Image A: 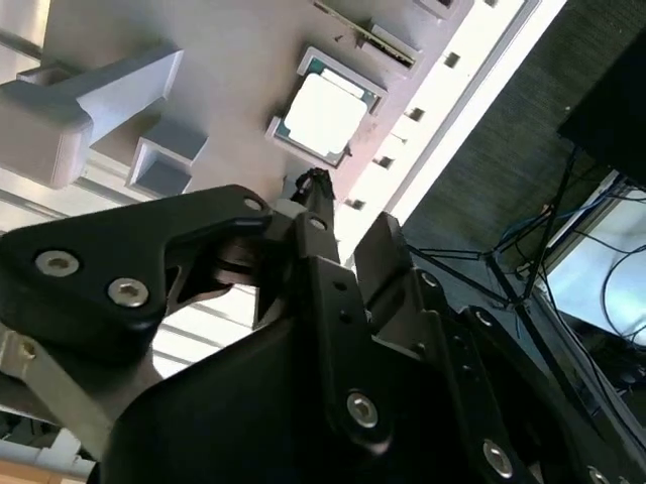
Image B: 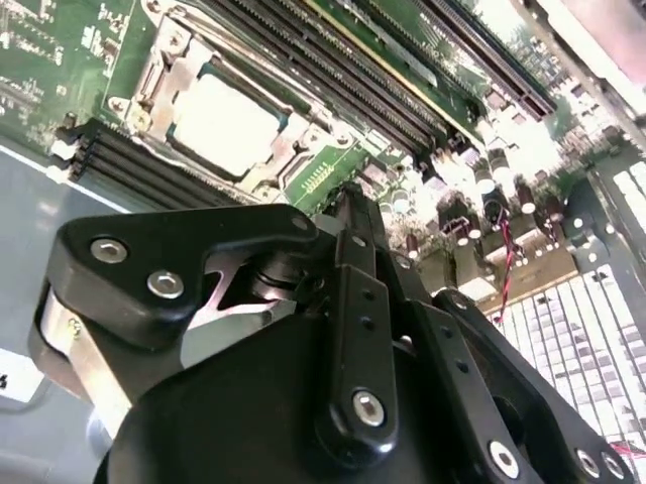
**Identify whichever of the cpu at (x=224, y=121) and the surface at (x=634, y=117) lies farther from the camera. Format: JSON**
{"result": "cpu at (x=224, y=121)"}

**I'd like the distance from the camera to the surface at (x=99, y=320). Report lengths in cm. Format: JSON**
{"result_cm": 7}

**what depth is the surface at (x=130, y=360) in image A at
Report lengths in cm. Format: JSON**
{"result_cm": 7}

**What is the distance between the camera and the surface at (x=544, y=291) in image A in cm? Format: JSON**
{"result_cm": 114}

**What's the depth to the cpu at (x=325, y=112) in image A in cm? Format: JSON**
{"result_cm": 25}

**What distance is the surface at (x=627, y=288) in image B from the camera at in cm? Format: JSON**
{"result_cm": 16}

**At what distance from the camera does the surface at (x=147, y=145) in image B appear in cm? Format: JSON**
{"result_cm": 20}

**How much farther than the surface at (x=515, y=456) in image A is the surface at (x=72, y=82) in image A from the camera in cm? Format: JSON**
{"result_cm": 8}

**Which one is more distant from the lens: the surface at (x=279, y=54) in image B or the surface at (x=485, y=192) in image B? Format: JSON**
{"result": "surface at (x=485, y=192) in image B"}

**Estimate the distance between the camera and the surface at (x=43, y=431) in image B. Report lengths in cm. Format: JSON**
{"result_cm": 17}

